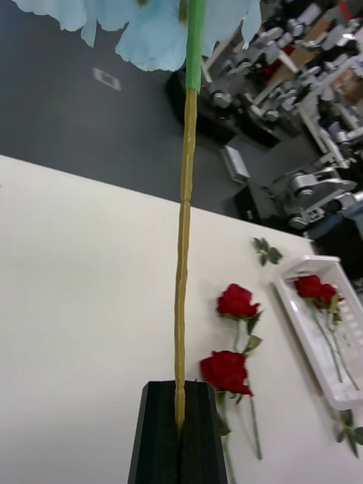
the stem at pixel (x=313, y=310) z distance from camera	0.90 metres.
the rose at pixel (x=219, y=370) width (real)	0.08 metres.
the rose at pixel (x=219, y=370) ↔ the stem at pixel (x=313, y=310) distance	0.53 metres.
